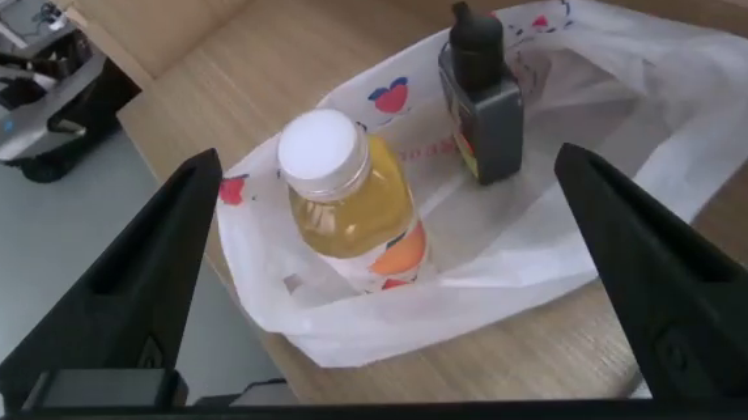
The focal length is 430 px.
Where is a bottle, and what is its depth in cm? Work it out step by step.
Pixel: (352, 210)
Opposite edges: (296, 221), (404, 180)
Apparent span = √((404 − 296)² + (221 − 180)²) = 116 px
Physical span ≈ 5.7 cm
Distance from the camera = focal length × physical span / apparent span = 430 × 5.7 / 116 = 21.1 cm
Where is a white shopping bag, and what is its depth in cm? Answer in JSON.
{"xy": [646, 87], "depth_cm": 30.2}
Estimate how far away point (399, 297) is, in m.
0.239
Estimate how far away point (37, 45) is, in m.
1.666
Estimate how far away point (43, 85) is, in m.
1.564
